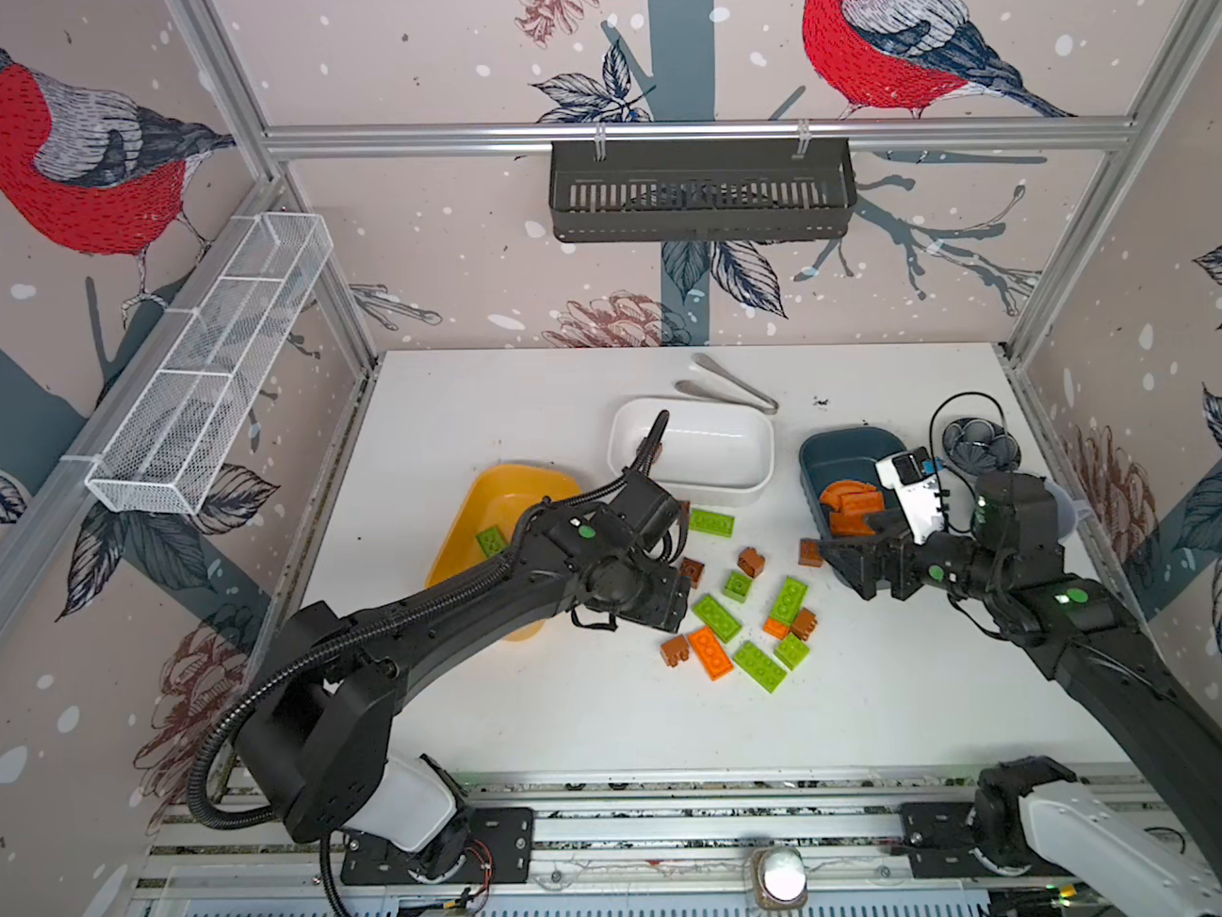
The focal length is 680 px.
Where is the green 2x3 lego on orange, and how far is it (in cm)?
(787, 603), 91.7 cm
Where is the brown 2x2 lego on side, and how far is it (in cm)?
(749, 561), 94.9 cm
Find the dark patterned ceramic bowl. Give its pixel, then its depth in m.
(974, 440), 1.072 m
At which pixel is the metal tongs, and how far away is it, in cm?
(721, 383), 121.2 cm
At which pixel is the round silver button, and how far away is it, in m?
(780, 873), 0.638 m
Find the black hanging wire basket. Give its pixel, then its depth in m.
(699, 195), 1.087 m
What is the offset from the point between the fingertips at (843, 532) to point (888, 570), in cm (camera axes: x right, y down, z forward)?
2.1, 2.2, -9.3
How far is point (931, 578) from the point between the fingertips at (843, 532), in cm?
12.2
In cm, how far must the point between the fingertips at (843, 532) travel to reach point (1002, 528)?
19.8
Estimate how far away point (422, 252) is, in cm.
112.7
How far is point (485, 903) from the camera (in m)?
0.706
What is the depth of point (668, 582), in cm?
75.0
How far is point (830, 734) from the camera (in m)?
0.823
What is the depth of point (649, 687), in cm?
87.6
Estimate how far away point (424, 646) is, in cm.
46.8
